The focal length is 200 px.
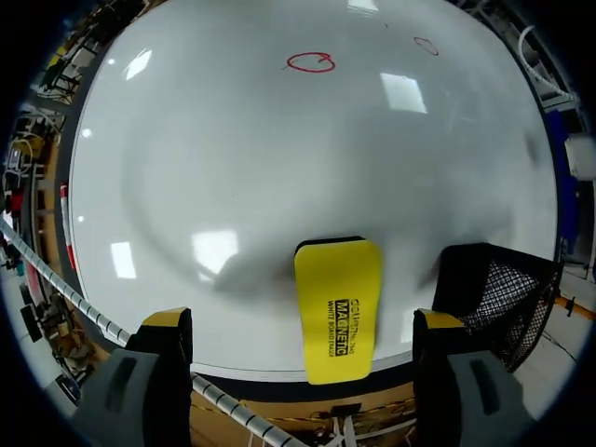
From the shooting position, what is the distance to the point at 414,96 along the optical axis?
11.8 cm

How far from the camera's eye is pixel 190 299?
0.134m

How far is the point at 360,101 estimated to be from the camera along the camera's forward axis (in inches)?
4.70

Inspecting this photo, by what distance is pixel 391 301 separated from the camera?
135 mm

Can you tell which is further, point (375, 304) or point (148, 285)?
point (148, 285)

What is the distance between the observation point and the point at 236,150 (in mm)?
123

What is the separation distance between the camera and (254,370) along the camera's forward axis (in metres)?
0.143

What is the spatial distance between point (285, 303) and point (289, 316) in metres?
0.012

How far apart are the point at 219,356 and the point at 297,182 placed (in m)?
0.166

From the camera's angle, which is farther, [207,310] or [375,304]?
[207,310]

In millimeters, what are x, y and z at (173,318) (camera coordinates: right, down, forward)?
(-58, 40, 67)

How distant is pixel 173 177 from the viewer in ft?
0.407

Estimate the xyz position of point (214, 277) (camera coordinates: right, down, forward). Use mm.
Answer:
(-65, 37, 132)

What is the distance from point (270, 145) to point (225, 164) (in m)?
0.034

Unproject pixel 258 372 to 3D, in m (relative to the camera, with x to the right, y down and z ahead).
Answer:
(-0.041, 0.134, 0.143)

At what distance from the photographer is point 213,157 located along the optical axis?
123mm

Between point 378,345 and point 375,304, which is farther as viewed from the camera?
point 378,345

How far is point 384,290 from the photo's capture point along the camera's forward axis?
0.439ft

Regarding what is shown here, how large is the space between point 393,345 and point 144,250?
23.6 centimetres

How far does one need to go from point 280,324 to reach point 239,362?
6.4cm

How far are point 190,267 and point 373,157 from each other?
0.157 m
